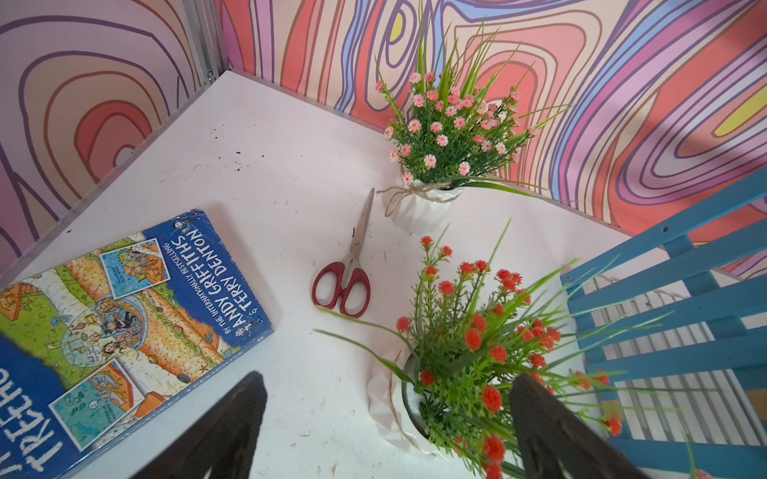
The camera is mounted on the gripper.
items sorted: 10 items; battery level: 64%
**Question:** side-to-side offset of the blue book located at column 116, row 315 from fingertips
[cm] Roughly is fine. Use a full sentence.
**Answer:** I need to move sideways to line up with the blue book located at column 116, row 315, and the move is 21 centimeters left.

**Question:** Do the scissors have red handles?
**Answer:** Yes, the scissors have red handles.

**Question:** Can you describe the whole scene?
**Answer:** A white surface holds a colorful book, a pair of scissors and two potted plants with small flowers. Behind it are panels with a swirling, multicolored pattern, and a blue slatted object stands at the right. Two dark, blurry gripper fingers show at the bottom edge.

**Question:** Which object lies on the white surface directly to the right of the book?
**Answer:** A pair of scissors lies to the right of the book.

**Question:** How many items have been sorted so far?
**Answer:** 10 items

